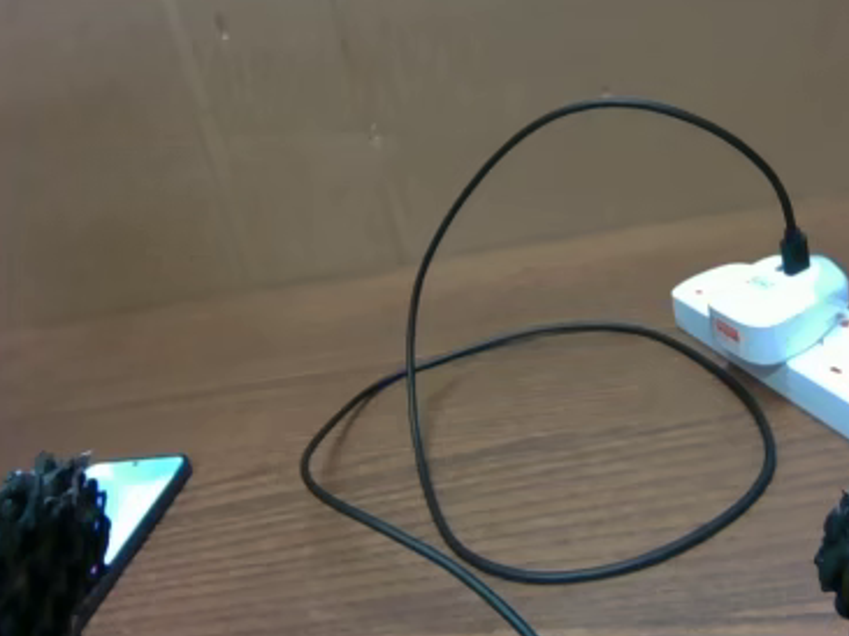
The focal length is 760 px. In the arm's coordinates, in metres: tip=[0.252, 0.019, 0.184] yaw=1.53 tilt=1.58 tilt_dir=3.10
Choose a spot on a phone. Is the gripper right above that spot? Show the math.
Phone: at (142, 481)
Spot straight below the gripper: below the picture
Error right in the picture ≈ -0.251 m
Error up in the picture ≈ 0.270 m
Picture right, in the arm's axes = (cos(yaw), sin(yaw)) = (cos(1.53), sin(1.53)) = (0.041, 0.999)
Picture up, in the arm's axes = (-sin(yaw), cos(yaw)) = (-0.999, 0.041)
Move = error right * picture right + error up * picture up = -0.251 * (0.041, 0.999) + 0.270 * (-0.999, 0.041) = (-0.280, -0.240) m
New position = tip + move = (0.252, 0.019) + (-0.280, -0.240) = (-0.028, -0.221) m
Length of the move = sqrt((-0.280)^2 + (-0.240)^2) = 0.369 m
Lined up (within 0.02 m)? 0.369 >= 0.02, so no
